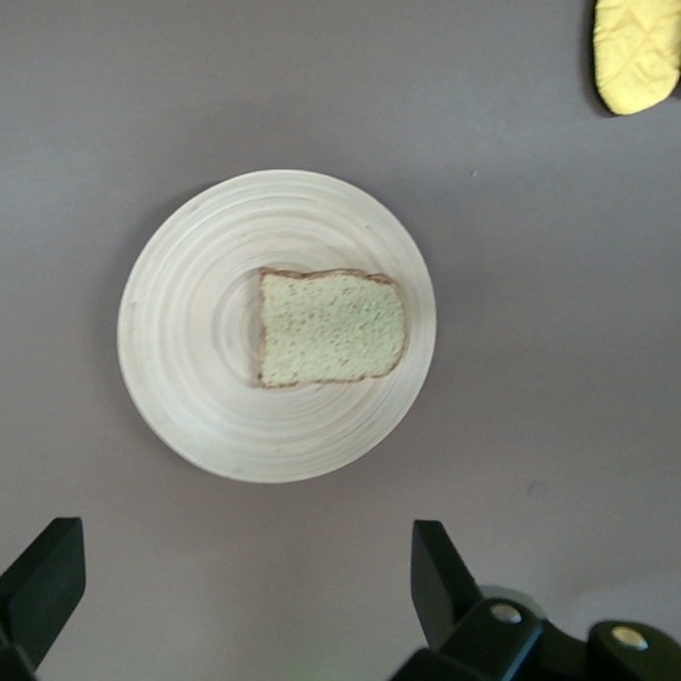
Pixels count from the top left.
Q: Before I pick it up, is the plate @ (x=190, y=299) wider than 460 mm?
A: no
Q: What's the 3D distance the plate @ (x=190, y=299) to the yellow quilted oven mitt @ (x=641, y=26)? Tell me briefly.
A: The plate @ (x=190, y=299) and the yellow quilted oven mitt @ (x=641, y=26) sit about 509 mm from each other.
